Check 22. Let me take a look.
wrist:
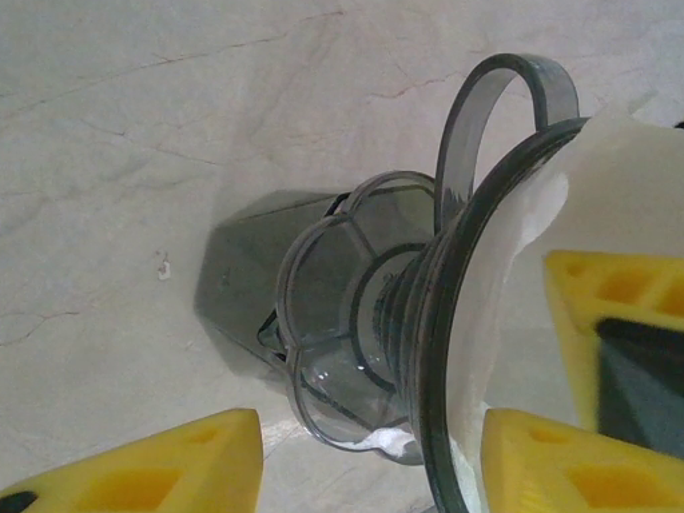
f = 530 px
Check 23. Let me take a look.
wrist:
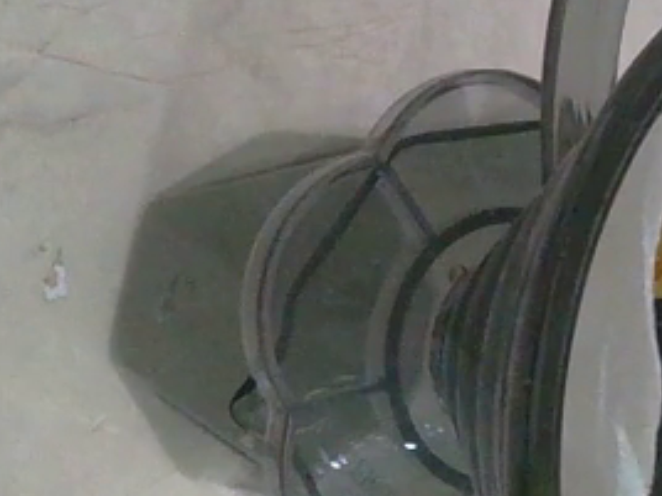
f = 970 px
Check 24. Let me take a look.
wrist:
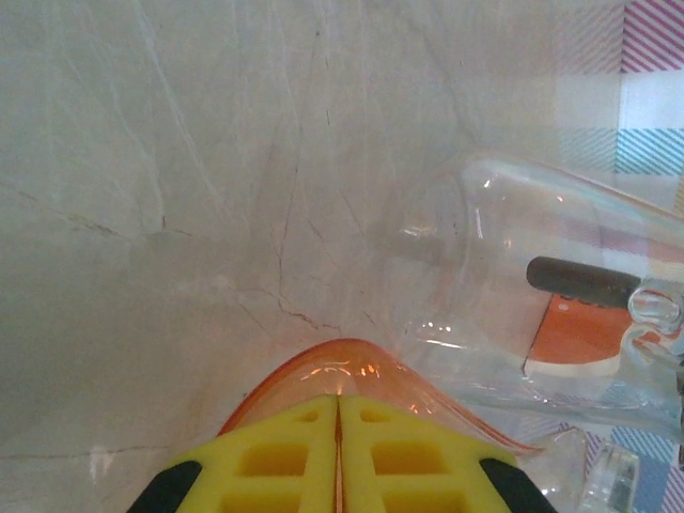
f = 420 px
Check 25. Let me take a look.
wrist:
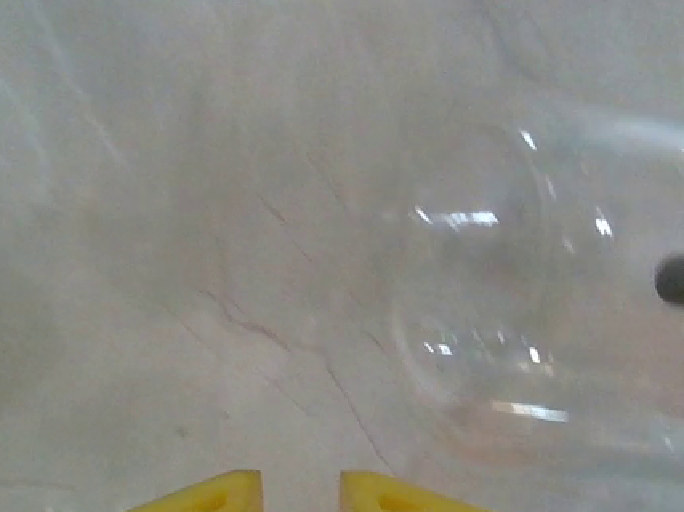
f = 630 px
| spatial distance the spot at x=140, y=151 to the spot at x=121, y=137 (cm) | 0.5 |
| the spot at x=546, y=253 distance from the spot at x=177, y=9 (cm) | 16.8 |
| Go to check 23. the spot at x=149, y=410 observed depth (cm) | 24.2 |
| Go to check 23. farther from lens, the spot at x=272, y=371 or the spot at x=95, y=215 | spot at x=95, y=215 |
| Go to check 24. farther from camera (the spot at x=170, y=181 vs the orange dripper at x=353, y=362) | orange dripper at x=353, y=362 |
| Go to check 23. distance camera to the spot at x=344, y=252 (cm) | 15.6 |
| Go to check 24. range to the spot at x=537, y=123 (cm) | 29.6 |
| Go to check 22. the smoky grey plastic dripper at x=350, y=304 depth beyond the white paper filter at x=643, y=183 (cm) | 4.9 |
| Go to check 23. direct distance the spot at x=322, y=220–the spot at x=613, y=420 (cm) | 8.2 |
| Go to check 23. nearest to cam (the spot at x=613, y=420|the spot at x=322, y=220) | spot at x=613, y=420 |
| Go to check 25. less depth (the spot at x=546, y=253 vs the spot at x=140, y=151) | spot at x=140, y=151 |
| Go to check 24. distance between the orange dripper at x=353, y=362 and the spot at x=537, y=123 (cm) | 23.4 |
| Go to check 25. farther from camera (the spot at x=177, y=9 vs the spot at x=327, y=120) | spot at x=327, y=120 |
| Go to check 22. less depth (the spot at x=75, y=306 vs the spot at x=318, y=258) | spot at x=318, y=258 |
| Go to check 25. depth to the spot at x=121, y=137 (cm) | 12.3 |
